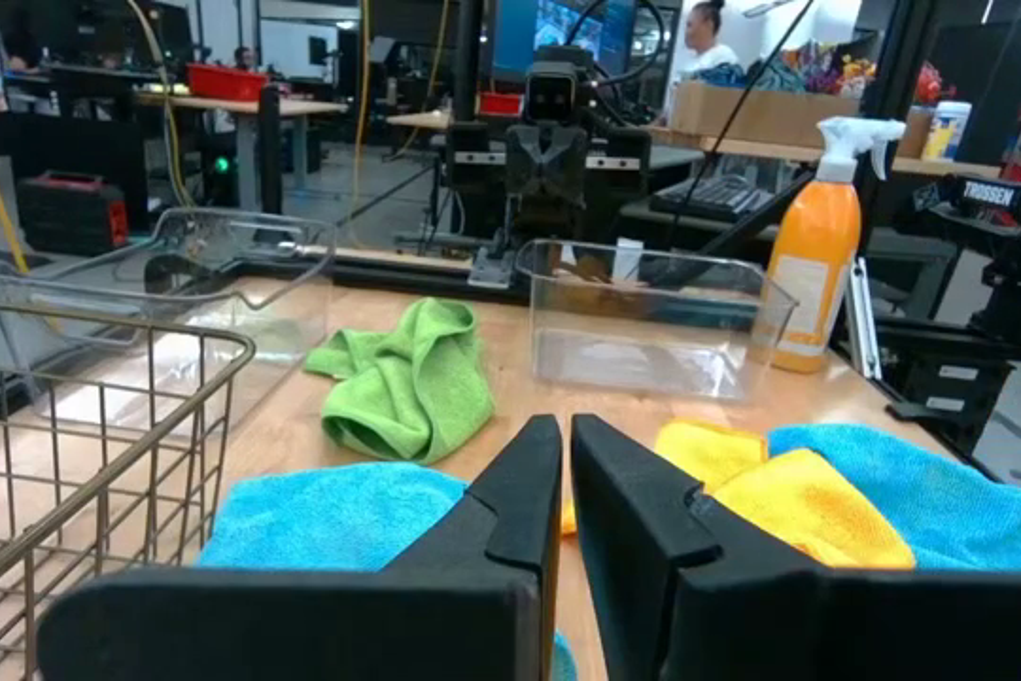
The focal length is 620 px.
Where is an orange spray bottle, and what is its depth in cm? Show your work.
Pixel: (819, 227)
Endpoints: (777, 366), (862, 119)
Span in pixels = √((862 - 777)² + (366 - 119)²) = 261 px
Actual span ≈ 25.8 cm
Distance = focal length · actual span / span in pixels = 620 · 25.8 / 261 = 61.3 cm
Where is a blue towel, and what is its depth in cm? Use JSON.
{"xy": [976, 523], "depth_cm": 36.3}
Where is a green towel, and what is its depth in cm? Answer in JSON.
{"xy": [409, 405], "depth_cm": 44.6}
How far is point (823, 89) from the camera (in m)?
2.544
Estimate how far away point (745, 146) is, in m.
2.259
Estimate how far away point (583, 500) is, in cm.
9.5
